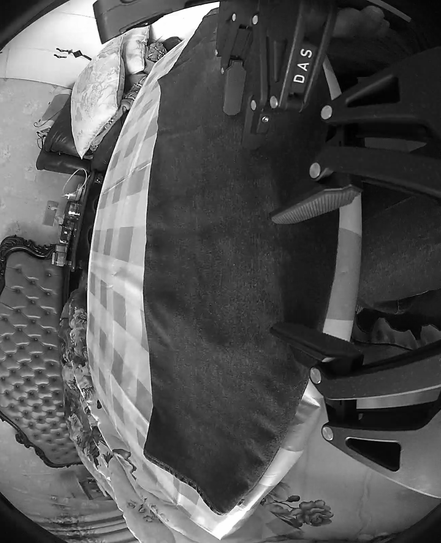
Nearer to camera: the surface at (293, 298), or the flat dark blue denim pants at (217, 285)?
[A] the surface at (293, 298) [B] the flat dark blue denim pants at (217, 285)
A
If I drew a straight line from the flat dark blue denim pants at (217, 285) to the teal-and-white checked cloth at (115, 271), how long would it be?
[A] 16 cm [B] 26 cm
B
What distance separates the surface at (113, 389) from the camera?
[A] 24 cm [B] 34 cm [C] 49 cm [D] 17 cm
B
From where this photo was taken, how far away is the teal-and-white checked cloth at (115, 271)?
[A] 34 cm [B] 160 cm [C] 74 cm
A
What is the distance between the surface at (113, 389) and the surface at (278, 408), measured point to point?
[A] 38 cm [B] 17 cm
A
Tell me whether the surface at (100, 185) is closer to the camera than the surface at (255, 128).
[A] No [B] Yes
A
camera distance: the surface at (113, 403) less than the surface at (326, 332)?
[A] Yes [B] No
B
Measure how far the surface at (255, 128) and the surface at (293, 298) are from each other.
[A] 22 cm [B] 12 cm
B
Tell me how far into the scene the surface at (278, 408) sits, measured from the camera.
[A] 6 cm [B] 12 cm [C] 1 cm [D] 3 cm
B
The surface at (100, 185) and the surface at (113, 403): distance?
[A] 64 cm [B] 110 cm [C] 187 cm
B
